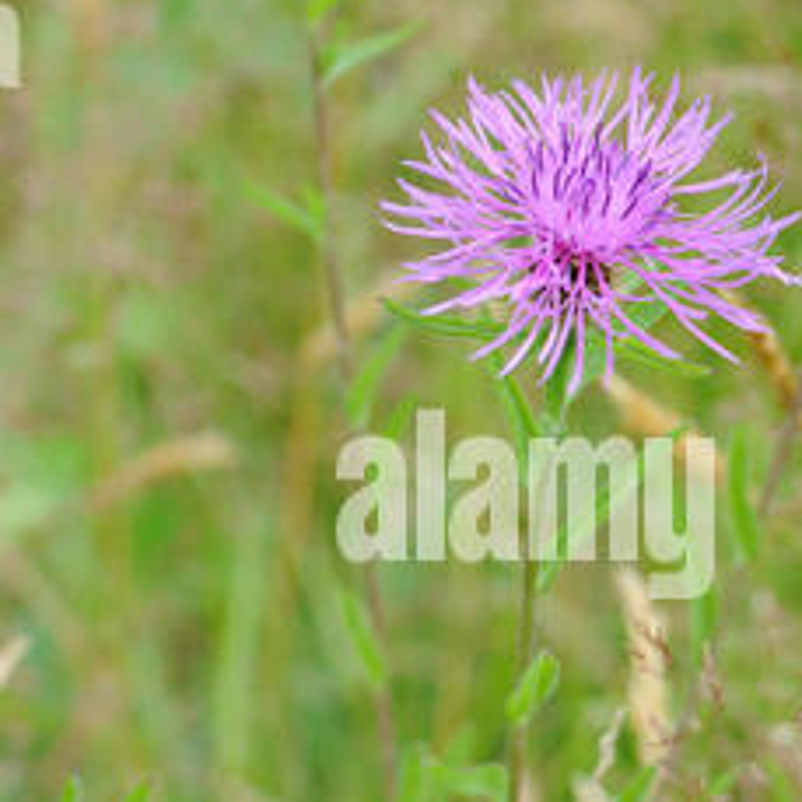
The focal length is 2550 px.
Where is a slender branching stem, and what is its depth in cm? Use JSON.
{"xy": [337, 299], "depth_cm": 35.6}
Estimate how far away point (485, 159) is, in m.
0.30
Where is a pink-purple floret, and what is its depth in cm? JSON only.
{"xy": [586, 218], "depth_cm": 29.3}
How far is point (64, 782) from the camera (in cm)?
48.5
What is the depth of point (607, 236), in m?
0.29
